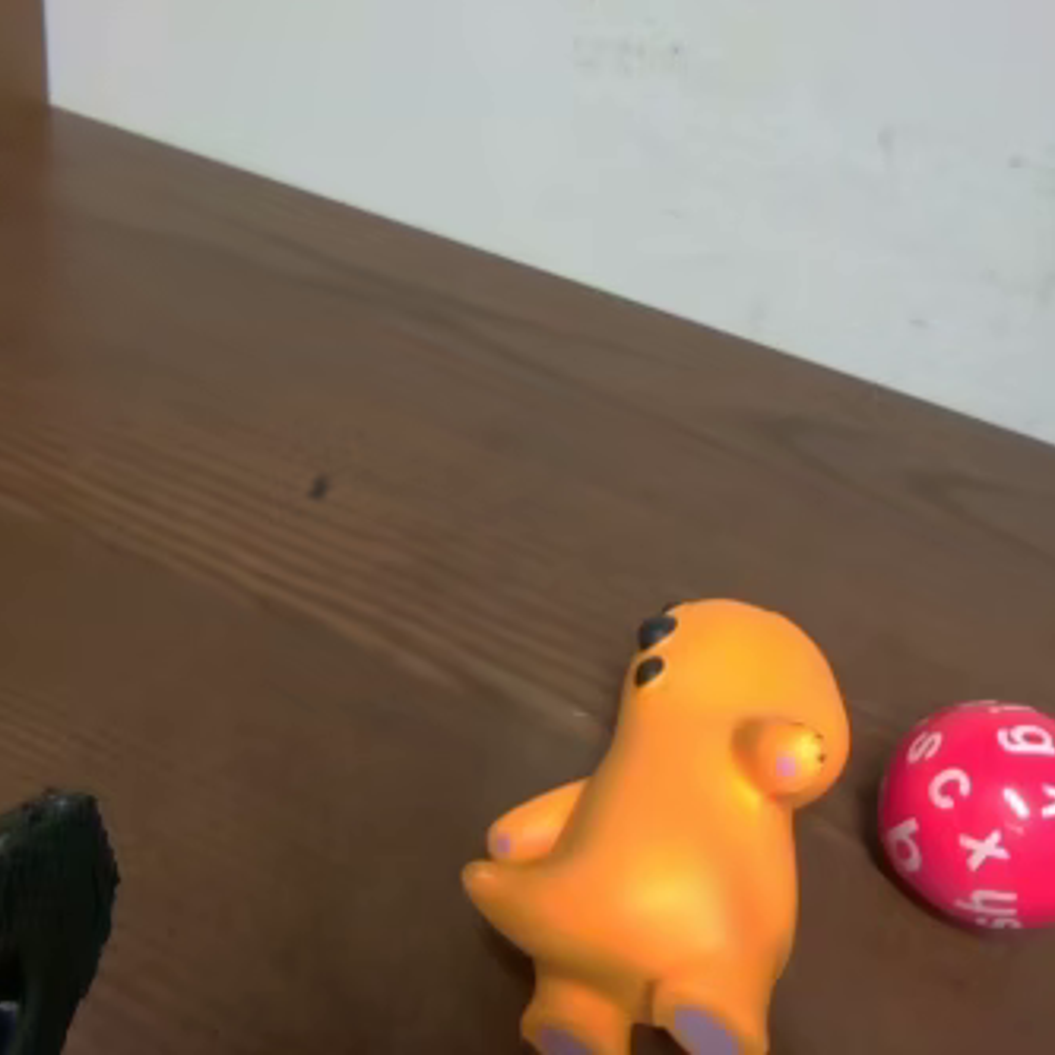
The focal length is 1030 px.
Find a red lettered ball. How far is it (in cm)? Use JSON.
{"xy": [993, 803], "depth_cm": 28.1}
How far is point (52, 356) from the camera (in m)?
0.45
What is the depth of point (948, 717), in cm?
30.6
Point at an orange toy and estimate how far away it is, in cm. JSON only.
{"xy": [641, 879], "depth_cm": 22.1}
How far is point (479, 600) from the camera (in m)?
0.38
